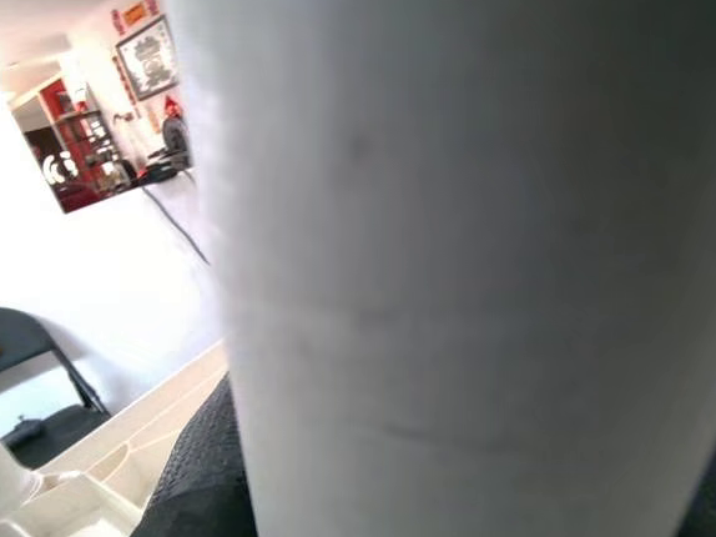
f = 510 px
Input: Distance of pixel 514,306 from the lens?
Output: Roughly 0.046 m.
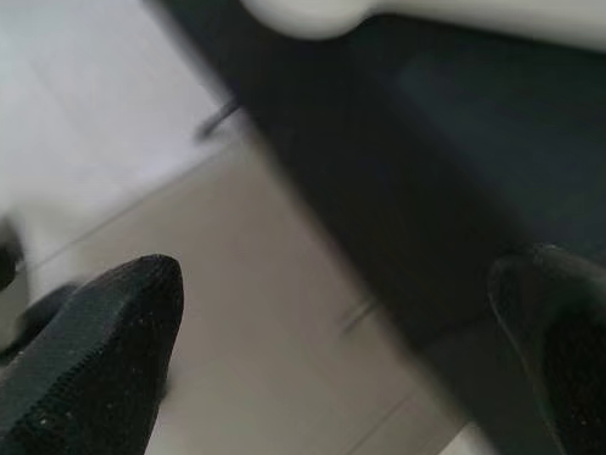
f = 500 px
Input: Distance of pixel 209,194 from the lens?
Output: Roughly 0.853 m.
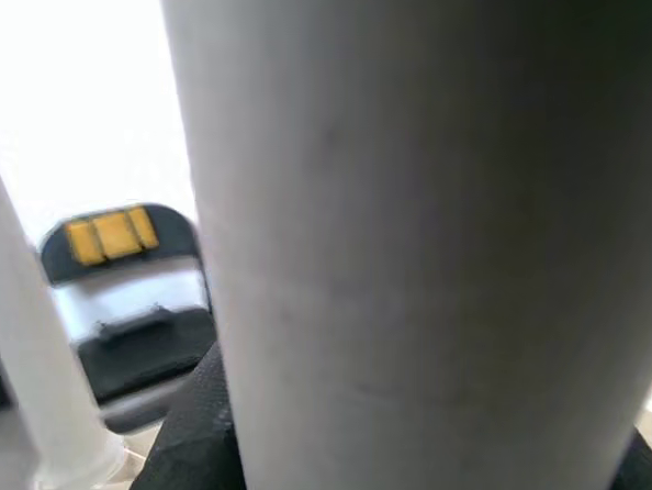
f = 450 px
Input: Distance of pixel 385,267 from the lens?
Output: Roughly 0.064 m.
